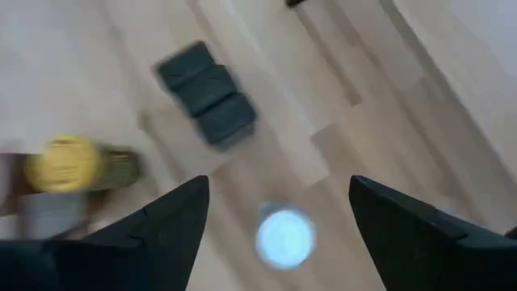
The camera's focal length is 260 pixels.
Operator: Do we move right or left to line up with the white-lidded jar?
Robot: Right
Operator: Depth reading at the white-lidded jar?
Robot: 21.0 cm
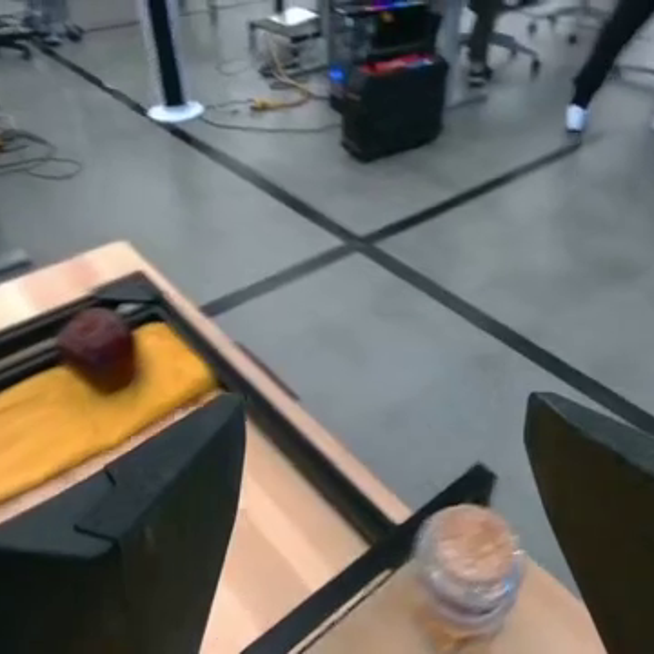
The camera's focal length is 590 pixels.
Operator: Do we move right or left to line up with the jar seen at x=469, y=564?
Robot: Right
Operator: Depth reading at the jar seen at x=469, y=564?
Robot: 21.1 cm
